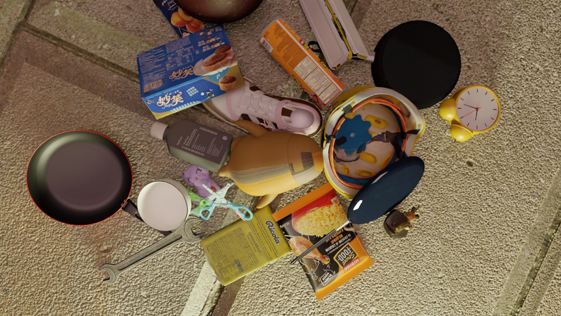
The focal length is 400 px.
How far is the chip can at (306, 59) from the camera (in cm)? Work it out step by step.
Opposite edges: (267, 25), (334, 99)
Actual size parallel to the image plane ≈ 22.3 cm
Apparent size = √((334 − 267)² + (99 − 25)²) = 100 px
Distance = focal length × actual size ÷ apparent size = 400 × 22.3 ÷ 100 = 89.2 cm
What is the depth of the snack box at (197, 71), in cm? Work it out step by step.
Opposite edges: (140, 91), (235, 54)
Actual size parallel to the image plane ≈ 21.7 cm
Apparent size = √((235 − 140)² + (91 − 54)²) = 102 px
Distance = focal length × actual size ÷ apparent size = 400 × 21.7 ÷ 102 = 85.1 cm
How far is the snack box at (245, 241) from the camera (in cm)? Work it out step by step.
Opposite edges: (208, 263), (278, 226)
Actual size parallel to the image plane ≈ 18.0 cm
Apparent size = √((278 − 208)² + (263 − 226)²) = 79 px
Distance = focal length × actual size ÷ apparent size = 400 × 18.0 ÷ 79 = 91.1 cm
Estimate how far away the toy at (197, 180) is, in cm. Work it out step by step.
Opposite edges: (189, 166), (210, 194)
Actual size parallel to the image plane ≈ 8.1 cm
Apparent size = √((210 − 189)² + (194 − 166)²) = 35 px
Distance = focal length × actual size ÷ apparent size = 400 × 8.1 ÷ 35 = 92.6 cm
